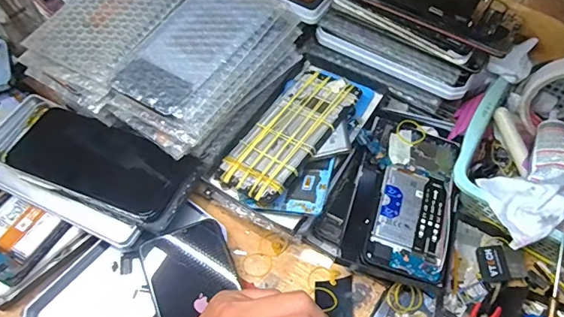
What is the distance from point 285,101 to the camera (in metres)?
0.45

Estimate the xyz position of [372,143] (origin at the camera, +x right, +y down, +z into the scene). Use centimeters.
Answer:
(9.1, -1.5, 42.4)

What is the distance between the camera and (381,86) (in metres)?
0.47

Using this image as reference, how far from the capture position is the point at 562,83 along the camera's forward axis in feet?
1.47

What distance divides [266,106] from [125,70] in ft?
0.45

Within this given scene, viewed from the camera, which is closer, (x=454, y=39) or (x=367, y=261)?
(x=367, y=261)

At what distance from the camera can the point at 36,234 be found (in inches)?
16.53

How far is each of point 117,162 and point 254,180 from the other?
175mm

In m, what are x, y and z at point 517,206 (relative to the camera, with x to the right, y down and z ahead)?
(0.209, 0.043, 0.363)

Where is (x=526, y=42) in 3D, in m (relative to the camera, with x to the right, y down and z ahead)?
(0.247, -0.117, 0.426)

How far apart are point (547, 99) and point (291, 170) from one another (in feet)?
0.98

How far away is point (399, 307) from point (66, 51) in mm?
380

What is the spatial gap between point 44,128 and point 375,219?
0.34 m

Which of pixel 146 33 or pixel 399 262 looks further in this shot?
pixel 146 33

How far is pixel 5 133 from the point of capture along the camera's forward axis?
1.506 ft

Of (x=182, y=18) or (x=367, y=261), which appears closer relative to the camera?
(x=367, y=261)

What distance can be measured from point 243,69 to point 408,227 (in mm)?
210

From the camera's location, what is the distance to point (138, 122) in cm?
40.5

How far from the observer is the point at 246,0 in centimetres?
44.3

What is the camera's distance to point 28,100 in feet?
1.56

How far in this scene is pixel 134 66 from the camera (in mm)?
399
